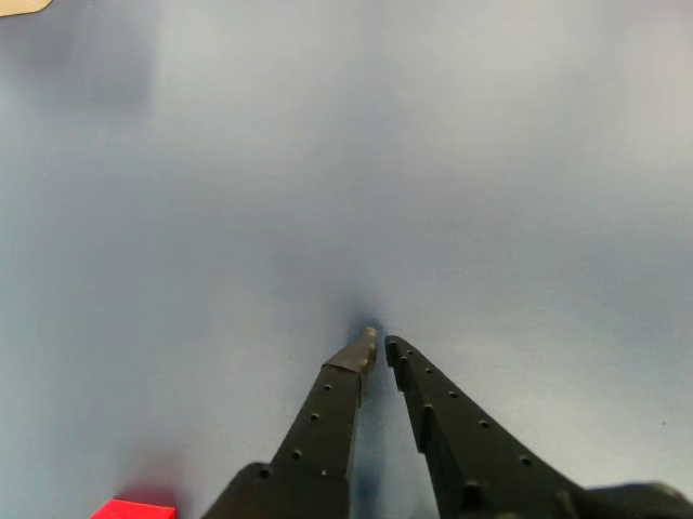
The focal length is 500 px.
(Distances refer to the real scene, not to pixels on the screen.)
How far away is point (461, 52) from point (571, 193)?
5.9 cm

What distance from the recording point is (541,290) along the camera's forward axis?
0.145 m

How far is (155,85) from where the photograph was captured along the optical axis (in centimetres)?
15.1

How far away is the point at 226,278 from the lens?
5.75 inches

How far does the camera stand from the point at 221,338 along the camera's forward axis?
145 mm

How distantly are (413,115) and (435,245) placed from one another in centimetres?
4.2

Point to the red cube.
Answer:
(134,508)

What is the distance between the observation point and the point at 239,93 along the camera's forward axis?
15.0 centimetres

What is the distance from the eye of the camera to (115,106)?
0.151 meters

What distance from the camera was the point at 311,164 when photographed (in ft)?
0.487

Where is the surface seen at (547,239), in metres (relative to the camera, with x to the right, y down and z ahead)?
(0.067, -0.002, 0.147)

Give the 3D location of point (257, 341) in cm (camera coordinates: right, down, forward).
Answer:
(-2.4, 2.9, 14.5)

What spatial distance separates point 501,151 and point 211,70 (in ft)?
0.321

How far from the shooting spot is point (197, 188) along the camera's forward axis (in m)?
0.148
